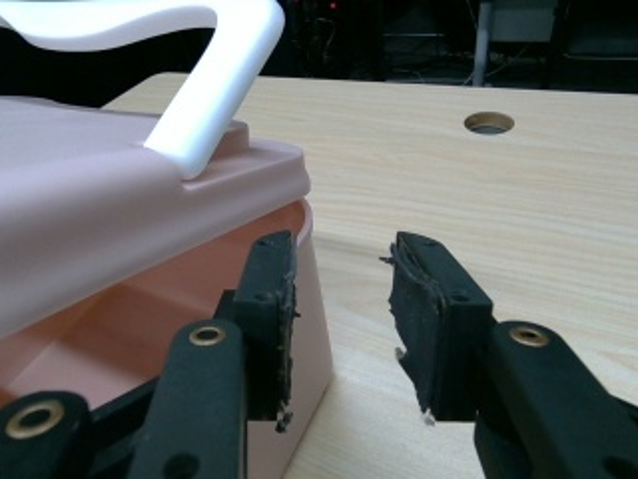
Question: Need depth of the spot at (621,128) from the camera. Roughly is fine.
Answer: About 42 centimetres.

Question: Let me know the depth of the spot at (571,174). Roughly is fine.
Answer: About 38 centimetres.

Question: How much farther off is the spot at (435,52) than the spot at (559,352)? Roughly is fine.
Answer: About 207 centimetres.

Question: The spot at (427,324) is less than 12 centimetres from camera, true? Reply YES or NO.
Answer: YES.

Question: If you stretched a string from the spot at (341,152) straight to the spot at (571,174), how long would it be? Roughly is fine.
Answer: About 21 centimetres.

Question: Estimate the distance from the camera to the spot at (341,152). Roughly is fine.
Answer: About 46 centimetres.

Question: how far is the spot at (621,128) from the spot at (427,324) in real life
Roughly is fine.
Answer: About 45 centimetres.

